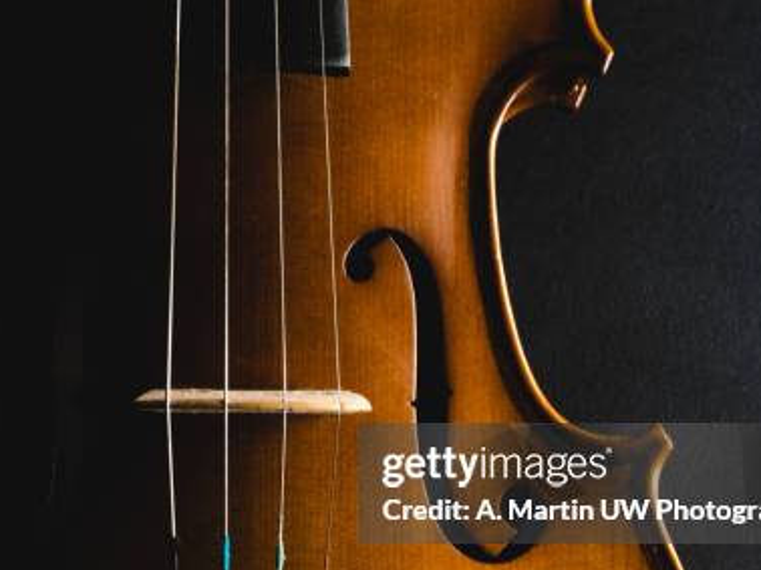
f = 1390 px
Compute the real length of the violin bridge at <256, 401>.
=> 4.4 cm
Actual length of the f-hole at <425, 373>, please.
=> 6.9 cm
